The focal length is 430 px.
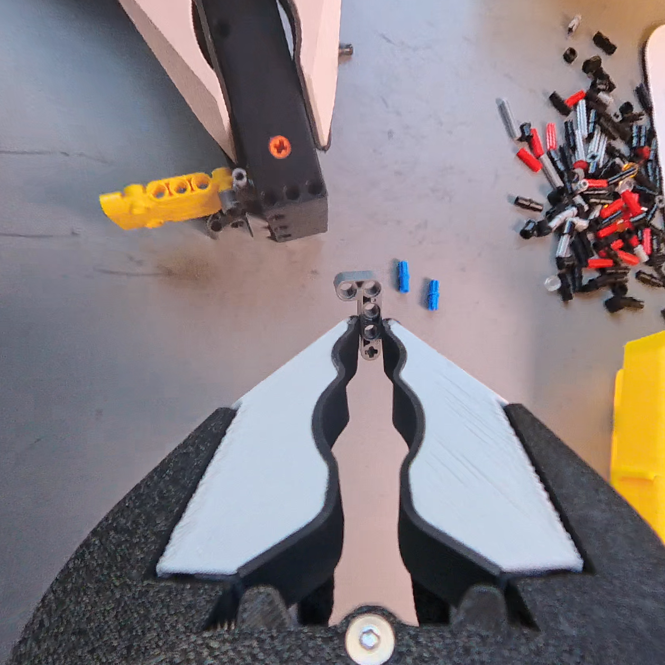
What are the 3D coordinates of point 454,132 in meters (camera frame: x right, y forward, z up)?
(0.070, 0.240, 0.109)

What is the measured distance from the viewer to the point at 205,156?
0.712 ft

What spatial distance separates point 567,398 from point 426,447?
0.572ft

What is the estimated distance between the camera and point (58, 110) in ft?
0.695

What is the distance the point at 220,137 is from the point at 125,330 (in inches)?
3.55

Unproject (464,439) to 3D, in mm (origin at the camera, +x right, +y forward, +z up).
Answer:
(27, 83, -22)

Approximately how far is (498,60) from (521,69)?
0.050 ft

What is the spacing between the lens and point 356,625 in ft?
0.170

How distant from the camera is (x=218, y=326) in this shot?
0.201 meters

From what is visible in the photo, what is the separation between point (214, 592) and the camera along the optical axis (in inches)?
2.35

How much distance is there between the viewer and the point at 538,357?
8.63 inches

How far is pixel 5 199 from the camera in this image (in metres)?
0.201

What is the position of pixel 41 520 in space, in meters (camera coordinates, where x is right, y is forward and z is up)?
(-0.113, 0.176, -0.076)

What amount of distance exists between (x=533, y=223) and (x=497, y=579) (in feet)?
0.701

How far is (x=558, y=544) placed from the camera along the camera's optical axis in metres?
0.061

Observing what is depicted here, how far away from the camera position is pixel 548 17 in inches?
10.47
